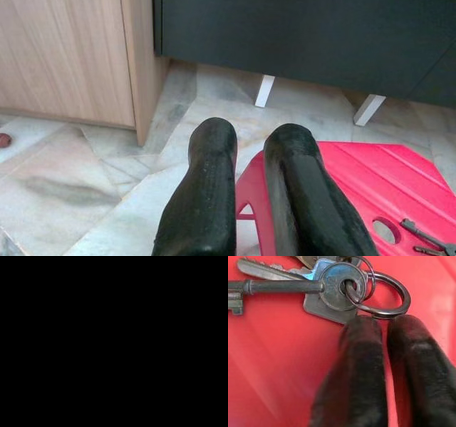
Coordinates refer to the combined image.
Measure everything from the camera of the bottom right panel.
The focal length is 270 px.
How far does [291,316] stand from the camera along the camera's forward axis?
0.108m

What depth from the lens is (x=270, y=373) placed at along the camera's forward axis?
0.103 metres

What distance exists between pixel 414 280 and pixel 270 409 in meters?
0.083

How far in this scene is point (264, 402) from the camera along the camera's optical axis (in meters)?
0.104

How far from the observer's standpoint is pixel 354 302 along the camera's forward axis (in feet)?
0.351

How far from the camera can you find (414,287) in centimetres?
12.4

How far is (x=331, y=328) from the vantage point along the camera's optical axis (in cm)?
11.0

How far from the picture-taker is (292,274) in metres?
0.104

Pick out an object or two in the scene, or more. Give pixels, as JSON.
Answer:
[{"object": "key ring", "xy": [388, 295]}]

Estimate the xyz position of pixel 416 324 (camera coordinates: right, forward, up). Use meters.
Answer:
(0.027, 0.097, 0.006)

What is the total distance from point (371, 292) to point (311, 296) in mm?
35

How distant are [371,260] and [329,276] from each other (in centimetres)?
2.5

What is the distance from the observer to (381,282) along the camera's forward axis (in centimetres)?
12.7

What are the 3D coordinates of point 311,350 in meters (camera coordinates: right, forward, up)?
(-0.012, 0.105, -0.003)
